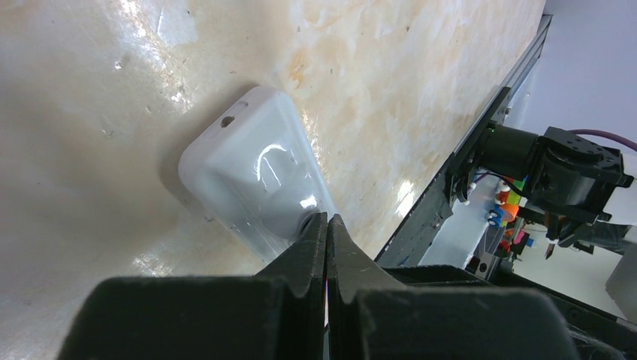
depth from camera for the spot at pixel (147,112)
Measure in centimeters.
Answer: 9.5 cm
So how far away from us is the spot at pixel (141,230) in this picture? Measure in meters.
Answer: 0.107 m
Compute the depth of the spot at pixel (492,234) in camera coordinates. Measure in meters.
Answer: 1.000 m
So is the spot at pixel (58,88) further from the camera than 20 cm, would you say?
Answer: no
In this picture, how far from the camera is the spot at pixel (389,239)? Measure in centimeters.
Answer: 31.4 cm
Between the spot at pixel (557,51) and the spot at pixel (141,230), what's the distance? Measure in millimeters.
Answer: 729 mm
